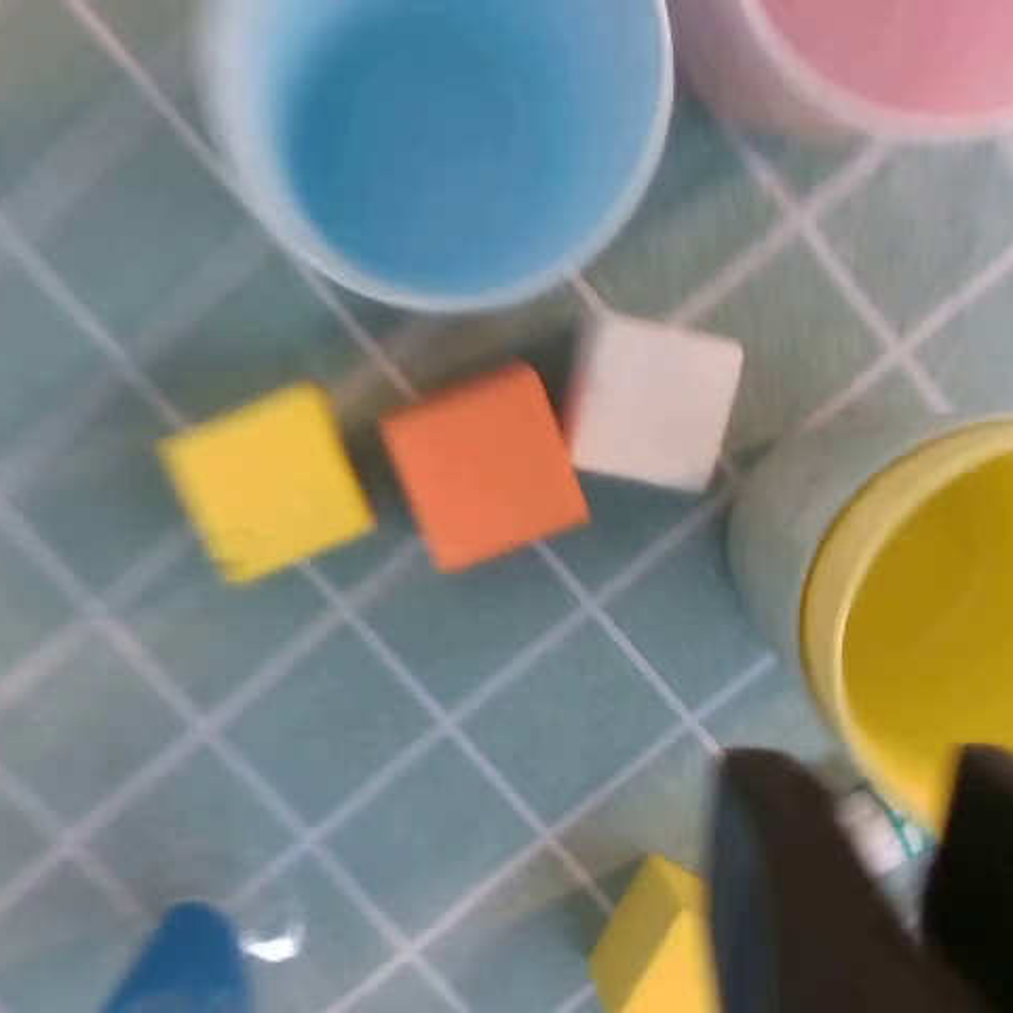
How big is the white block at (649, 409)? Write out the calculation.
True size ≈ 3.6 cm
Endpoints: (635, 480), (666, 325)
Size in pixels = √((666 - 635)² + (480 - 325)²) = 158 px
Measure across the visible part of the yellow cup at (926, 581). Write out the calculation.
True size ≈ 7.0 cm
Endpoints: (926, 444), (926, 822)
Size in pixels = 822 - 444 = 378 px
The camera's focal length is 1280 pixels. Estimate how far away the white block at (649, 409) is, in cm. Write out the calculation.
Distance = focal length · true size / size in pixels = 1280 · 3.6 / 158 = 29.2 cm
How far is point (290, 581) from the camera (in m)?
0.326
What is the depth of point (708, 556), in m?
0.326
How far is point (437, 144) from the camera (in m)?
0.305
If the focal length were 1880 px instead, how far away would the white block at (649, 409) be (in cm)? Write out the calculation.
Distance = focal length · true size / size in pixels = 1880 · 3.6 / 158 = 42.8 cm
